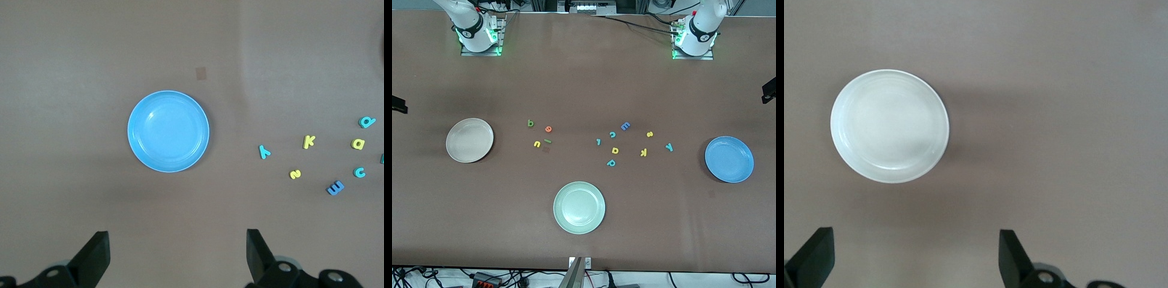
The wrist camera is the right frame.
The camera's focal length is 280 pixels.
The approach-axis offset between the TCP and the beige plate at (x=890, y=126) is 13.2 inches.
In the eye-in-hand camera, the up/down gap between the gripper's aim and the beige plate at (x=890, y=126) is 1.3 inches up.
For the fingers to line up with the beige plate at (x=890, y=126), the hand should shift 2.7 inches to the left.
